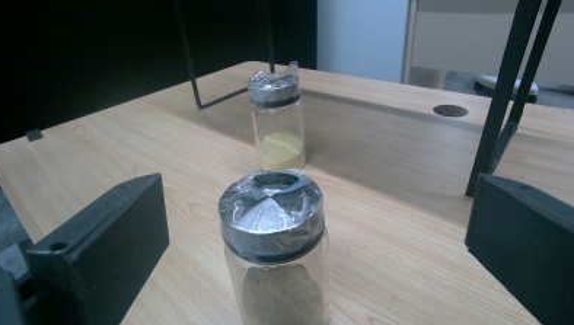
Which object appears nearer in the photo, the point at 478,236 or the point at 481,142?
the point at 478,236

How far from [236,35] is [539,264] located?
5.608 ft

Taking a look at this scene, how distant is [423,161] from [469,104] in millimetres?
222

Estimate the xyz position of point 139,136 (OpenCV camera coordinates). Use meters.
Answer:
(-0.255, -0.045, 0.547)

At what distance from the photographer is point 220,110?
2.030 ft

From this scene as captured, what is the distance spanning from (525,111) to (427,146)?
0.20m

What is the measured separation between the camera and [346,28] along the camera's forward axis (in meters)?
1.93

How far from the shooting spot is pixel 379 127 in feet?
1.60

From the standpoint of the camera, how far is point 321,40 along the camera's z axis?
210.0 centimetres

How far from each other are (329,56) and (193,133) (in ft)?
5.77

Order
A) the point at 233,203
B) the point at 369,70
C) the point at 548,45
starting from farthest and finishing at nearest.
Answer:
the point at 369,70 > the point at 548,45 > the point at 233,203

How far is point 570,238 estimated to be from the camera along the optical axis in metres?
0.06

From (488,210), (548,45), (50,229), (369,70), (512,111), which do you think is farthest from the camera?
(369,70)

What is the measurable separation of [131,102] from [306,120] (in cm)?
42.3

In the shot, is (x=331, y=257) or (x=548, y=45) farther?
(x=548, y=45)

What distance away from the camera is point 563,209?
0.07m

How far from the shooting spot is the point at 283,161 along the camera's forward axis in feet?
1.28

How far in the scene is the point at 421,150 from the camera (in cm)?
41.7

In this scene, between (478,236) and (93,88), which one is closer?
(478,236)

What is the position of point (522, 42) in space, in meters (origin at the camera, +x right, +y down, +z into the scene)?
(0.179, -0.091, 0.239)

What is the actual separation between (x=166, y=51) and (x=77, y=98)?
0.42m

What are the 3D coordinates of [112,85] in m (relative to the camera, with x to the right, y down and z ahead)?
(-0.737, -0.327, 1.341)

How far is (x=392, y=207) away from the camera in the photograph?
0.33m
